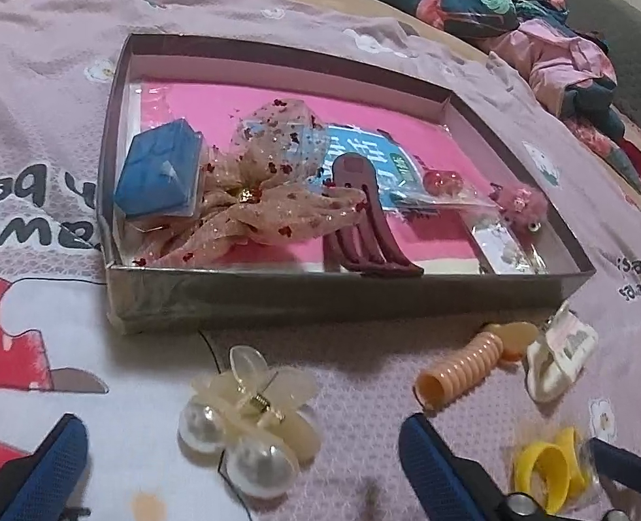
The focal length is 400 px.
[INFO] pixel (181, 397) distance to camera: 12.9 cm
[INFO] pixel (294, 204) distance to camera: 16.7 cm
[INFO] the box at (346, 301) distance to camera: 15.8 cm
